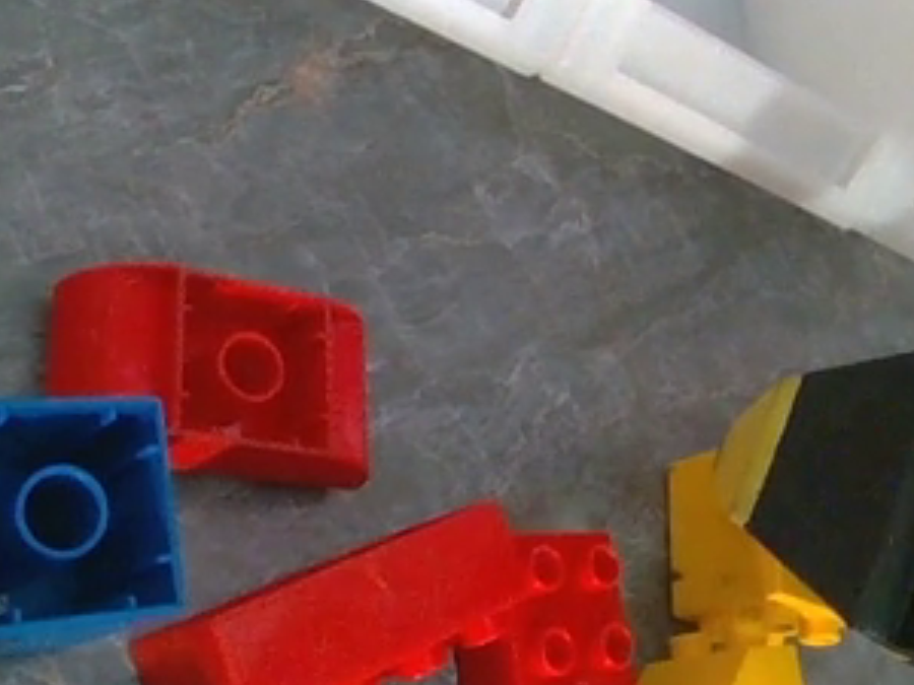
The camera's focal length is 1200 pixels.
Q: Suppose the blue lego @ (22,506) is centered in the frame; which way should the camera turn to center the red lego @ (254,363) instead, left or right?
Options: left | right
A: right
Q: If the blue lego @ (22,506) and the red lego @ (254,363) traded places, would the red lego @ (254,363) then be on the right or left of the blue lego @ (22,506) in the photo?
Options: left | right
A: left
